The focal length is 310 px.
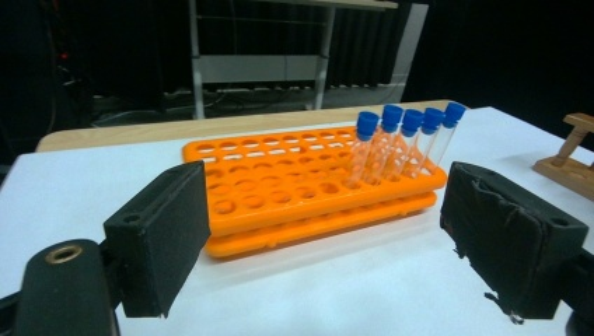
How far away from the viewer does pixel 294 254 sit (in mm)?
262

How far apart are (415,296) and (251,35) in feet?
6.573

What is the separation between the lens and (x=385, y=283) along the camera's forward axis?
0.808 feet

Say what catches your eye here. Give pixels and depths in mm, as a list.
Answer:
- wooden rack (570, 150): 404 mm

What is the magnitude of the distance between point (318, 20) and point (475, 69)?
1215 millimetres

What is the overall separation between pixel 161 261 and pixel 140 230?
1.1cm

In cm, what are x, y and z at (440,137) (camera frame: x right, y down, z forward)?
(13.4, -2.9, 28.3)

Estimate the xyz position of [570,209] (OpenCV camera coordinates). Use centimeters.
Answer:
(32.8, 4.9, 36.2)

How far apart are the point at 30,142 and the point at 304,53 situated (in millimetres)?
1691

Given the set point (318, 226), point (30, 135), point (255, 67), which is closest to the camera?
point (318, 226)

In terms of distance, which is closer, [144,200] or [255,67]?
[144,200]

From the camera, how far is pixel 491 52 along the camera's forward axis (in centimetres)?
117.7

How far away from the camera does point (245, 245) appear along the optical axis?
0.241 metres

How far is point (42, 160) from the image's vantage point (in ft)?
1.091

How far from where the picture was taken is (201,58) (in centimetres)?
160.6

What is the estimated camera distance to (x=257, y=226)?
0.235 meters

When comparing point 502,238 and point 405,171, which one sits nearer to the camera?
point 502,238

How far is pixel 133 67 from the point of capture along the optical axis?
153.2 centimetres
